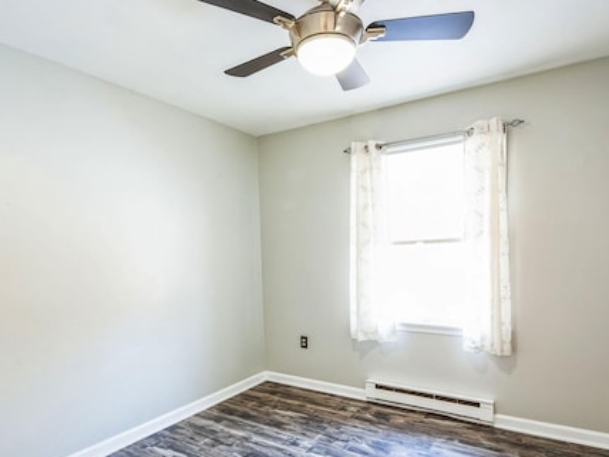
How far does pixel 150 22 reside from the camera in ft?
6.68

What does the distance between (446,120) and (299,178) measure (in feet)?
4.67

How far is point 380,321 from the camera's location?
3374mm

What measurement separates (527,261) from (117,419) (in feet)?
10.5

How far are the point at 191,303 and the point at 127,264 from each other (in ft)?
2.42

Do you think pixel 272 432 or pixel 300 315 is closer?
pixel 272 432

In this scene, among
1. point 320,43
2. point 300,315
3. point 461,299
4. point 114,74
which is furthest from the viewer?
point 300,315

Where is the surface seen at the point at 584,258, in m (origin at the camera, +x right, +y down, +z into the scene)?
(1.90, 0.21, 2.82)

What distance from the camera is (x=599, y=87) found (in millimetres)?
2802

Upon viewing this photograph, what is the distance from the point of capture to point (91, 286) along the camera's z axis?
8.25ft

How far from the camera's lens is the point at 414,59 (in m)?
2.64

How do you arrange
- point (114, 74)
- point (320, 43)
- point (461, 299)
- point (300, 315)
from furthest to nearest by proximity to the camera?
1. point (300, 315)
2. point (461, 299)
3. point (114, 74)
4. point (320, 43)

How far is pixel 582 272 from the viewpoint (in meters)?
2.82

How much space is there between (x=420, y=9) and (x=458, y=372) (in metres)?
2.61

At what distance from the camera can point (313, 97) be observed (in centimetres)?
317

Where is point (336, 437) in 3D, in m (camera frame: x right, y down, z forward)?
(0.22, 1.53, 2.81)

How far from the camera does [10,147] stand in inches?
84.5

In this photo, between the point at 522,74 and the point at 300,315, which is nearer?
the point at 522,74

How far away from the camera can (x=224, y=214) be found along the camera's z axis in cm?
373

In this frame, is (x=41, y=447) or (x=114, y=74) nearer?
(x=41, y=447)

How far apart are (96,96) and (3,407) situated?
2.07 m

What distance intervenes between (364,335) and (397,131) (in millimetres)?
1815

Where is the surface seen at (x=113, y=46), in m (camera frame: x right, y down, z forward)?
(-1.17, -1.11, 2.25)
